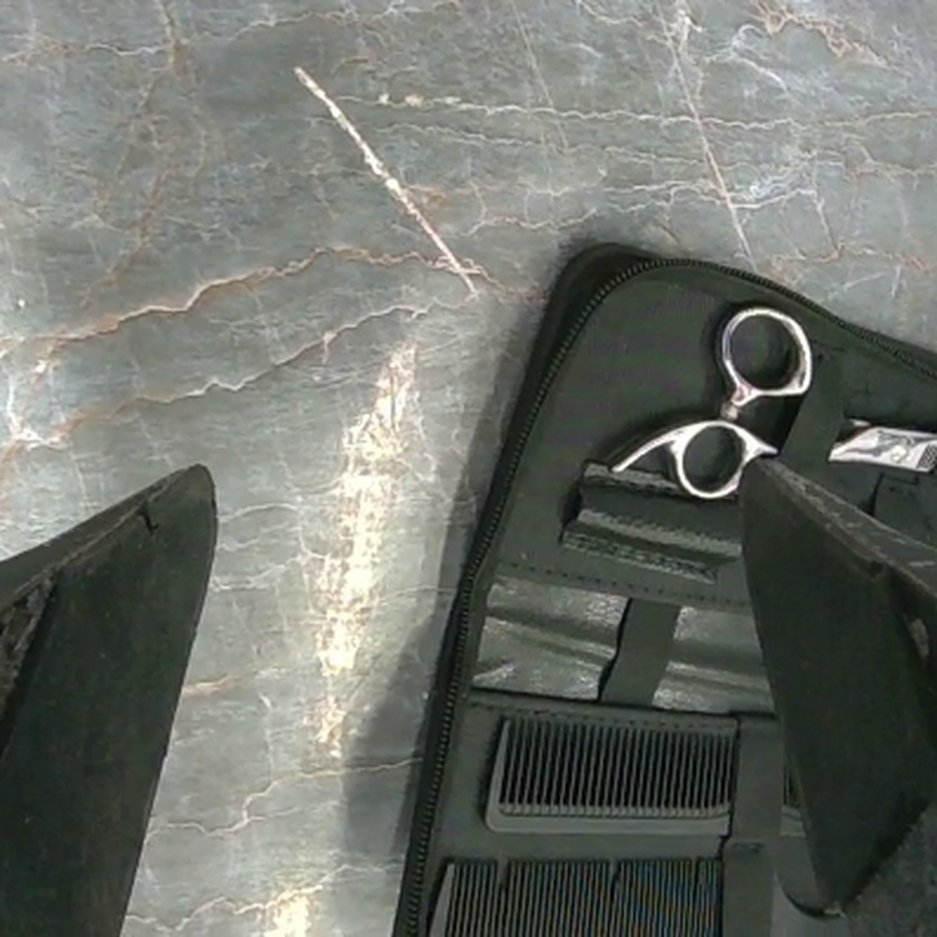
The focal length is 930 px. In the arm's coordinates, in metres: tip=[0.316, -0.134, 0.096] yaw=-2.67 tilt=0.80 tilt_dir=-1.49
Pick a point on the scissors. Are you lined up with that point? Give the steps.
Scissors: at (900, 448)
Where the gripper would land if lowered vertically: (354, 402)
Gap right in the picture ≈ 0.164 m
Gap up in the picture ≈ -0.024 m
Picture right, in the arm's axes = (cos(yaw), sin(yaw)) = (cos(-2.67), sin(-2.67)) = (-0.891, -0.454)
Picture up, in the arm's axes = (-sin(yaw), cos(yaw)) = (0.454, -0.891)
Move = gap right × picture right + gap up × picture up = 0.164 × (-0.891, -0.454) + (-0.024) × (0.454, -0.891) = (-0.157, -0.053) m
Goal = tip + move = (0.316, -0.134) + (-0.157, -0.053) = (0.159, -0.187) m
Distance to move = √((-0.157)² + (-0.053)²) = 0.166 m
Lined up (within 0.02 m)? 0.166 ≥ 0.02, so no
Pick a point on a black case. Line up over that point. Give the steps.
Black case: at (606, 794)
Where the gripper would land if lowered vertically: (354, 402)
Gap right in the picture ≈ 0.065 m
Gap up in the picture ≈ -0.115 m
Picture right, in the arm's axes = (cos(yaw), sin(yaw)) = (cos(-2.67), sin(-2.67)) = (-0.891, -0.454)
Picture up, in the arm's axes = (-sin(yaw), cos(yaw)) = (0.454, -0.891)
Move = gap right × picture right + gap up × picture up = 0.065 × (-0.891, -0.454) + (-0.115) × (0.454, -0.891) = (-0.110, 0.073) m
Goal = tip + move = (0.316, -0.134) + (-0.110, 0.073) = (0.206, -0.061) m
Distance to move = √((-0.110)² + 0.073²) = 0.132 m
Lined up before moving (within 0.02 m)? 0.132 ≥ 0.02, so no
